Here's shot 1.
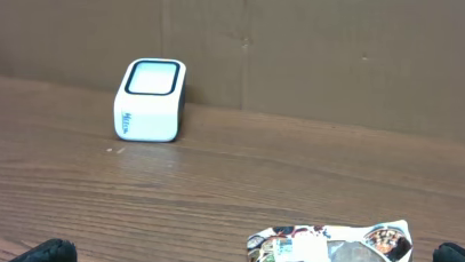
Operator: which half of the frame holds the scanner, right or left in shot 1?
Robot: Left.
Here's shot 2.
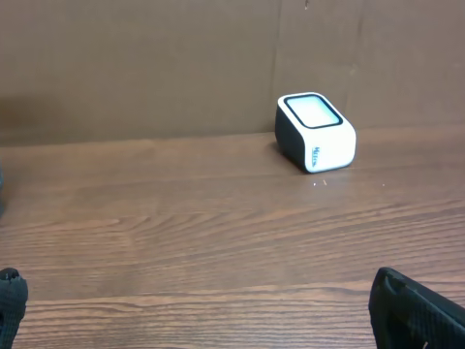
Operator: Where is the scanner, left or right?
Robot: Right.
